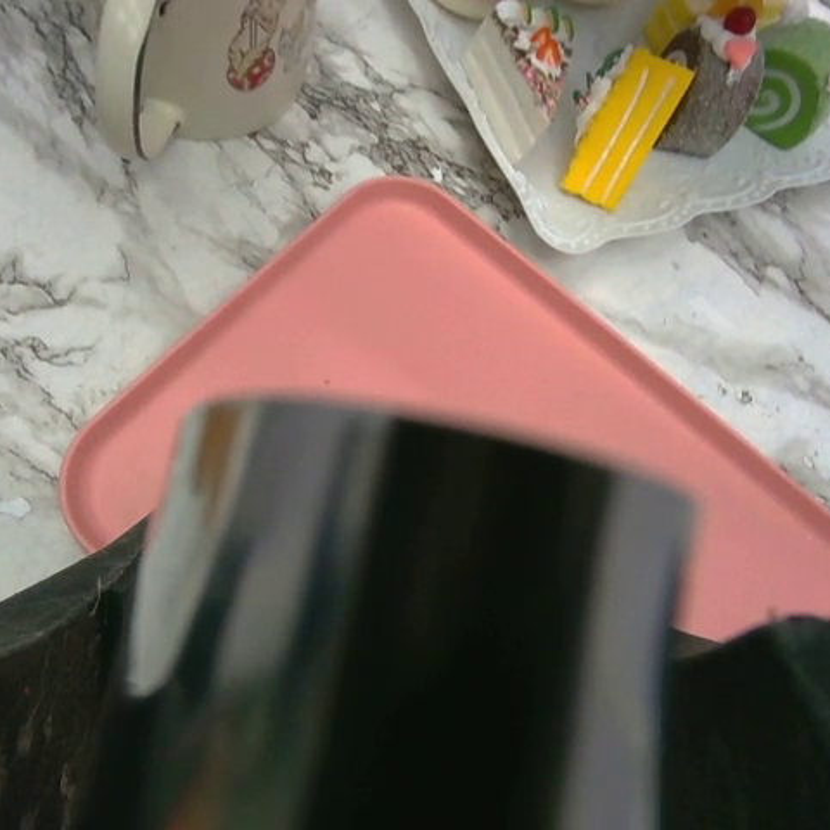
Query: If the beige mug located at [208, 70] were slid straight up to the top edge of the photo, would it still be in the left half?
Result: yes
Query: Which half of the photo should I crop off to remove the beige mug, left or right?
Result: left
